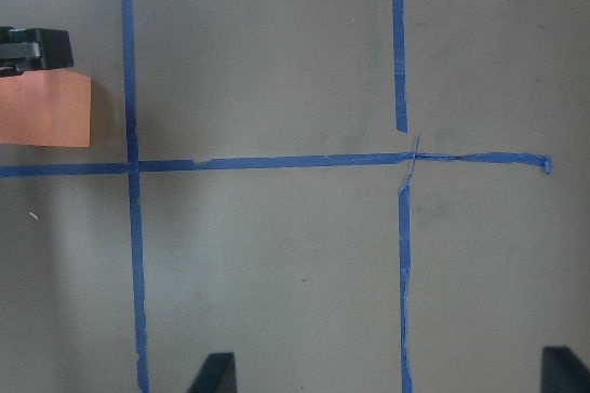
How deep is the orange block seen at <42, 109> relative to the fingertips, in the gripper's pointing direction? Answer in inches.

9.4 inches

Looking at the gripper, is the orange block seen at <42, 109> off to its left or its right?

left

Say whether I should move up or down, in my camera's view, to point at the orange block seen at <42, 109>.

up

